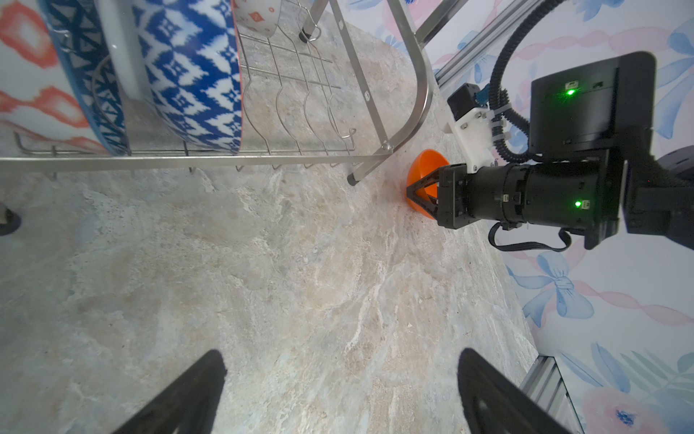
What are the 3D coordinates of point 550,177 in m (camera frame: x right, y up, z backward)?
(0.184, 0.036, -0.214)

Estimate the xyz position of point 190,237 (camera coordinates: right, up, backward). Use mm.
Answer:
(-131, -13, -210)

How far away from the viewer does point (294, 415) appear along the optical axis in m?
0.216

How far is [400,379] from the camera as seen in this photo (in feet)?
0.963

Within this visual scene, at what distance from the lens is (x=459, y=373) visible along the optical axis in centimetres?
9.3

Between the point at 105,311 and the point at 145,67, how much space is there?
15.2cm

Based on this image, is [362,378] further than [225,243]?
Yes

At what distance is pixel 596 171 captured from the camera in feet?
0.620

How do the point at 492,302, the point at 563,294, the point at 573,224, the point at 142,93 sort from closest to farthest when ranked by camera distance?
the point at 142,93
the point at 573,224
the point at 492,302
the point at 563,294

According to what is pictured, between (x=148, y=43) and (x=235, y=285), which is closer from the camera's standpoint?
(x=148, y=43)

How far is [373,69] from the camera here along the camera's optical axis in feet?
1.565

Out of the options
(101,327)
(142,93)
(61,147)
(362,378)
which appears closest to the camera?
(61,147)

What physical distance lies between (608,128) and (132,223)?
36.1 cm

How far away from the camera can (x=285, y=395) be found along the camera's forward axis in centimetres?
21.6

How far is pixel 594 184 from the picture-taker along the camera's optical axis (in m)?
0.190

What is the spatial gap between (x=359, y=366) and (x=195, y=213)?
22.2cm

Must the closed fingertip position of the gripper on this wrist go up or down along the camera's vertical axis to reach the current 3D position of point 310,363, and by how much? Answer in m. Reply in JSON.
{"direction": "down", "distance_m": 0.079}

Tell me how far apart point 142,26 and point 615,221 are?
1.120 feet

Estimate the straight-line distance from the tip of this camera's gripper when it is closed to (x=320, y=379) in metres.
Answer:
0.173

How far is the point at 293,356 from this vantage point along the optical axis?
0.230m

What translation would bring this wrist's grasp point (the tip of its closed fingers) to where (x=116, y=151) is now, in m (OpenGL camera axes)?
(-0.118, 0.085, -0.032)

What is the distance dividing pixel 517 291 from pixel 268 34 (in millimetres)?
722

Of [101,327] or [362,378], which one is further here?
[362,378]

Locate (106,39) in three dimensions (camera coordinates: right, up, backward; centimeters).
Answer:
(-12.0, 8.7, -12.4)

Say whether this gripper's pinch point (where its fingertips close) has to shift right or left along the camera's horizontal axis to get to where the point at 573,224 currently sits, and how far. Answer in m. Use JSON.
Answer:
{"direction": "right", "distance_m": 0.198}

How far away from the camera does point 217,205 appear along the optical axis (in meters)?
0.230
